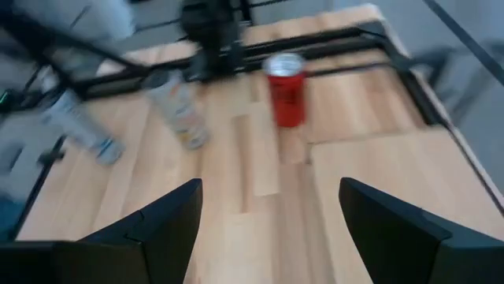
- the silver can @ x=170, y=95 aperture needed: 0.06 meters.
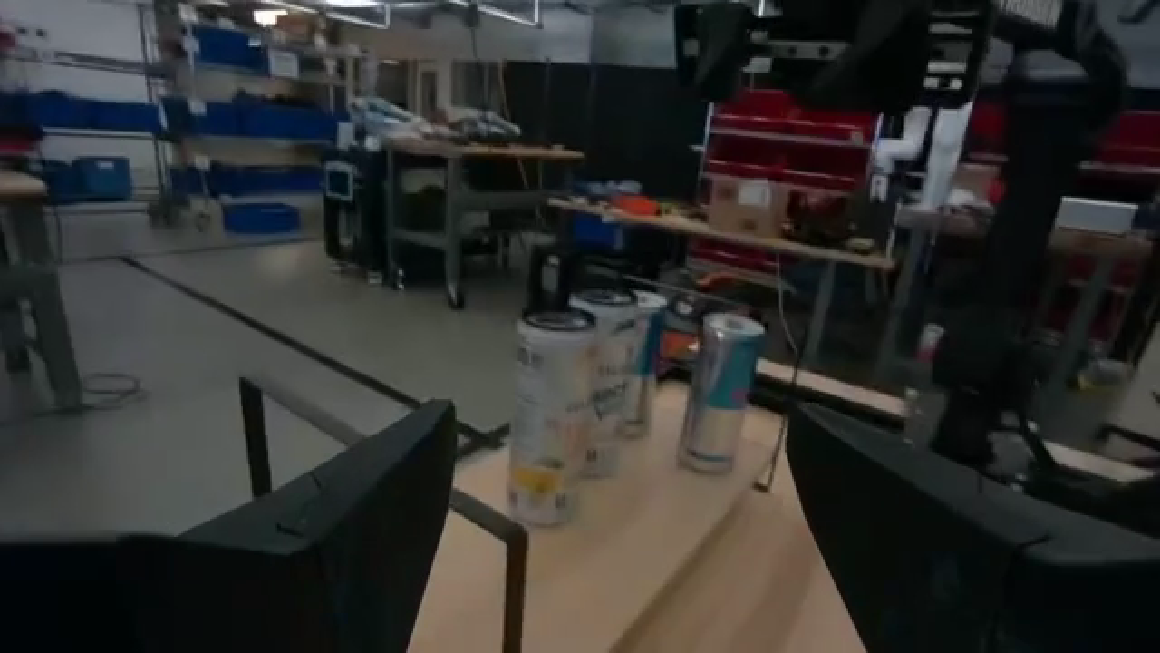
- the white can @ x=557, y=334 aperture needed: 0.05 meters.
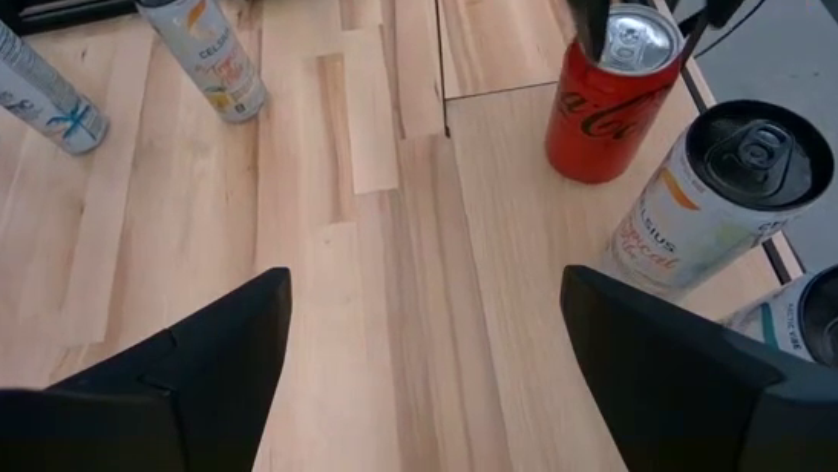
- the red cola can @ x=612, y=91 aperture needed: 0.07 meters.
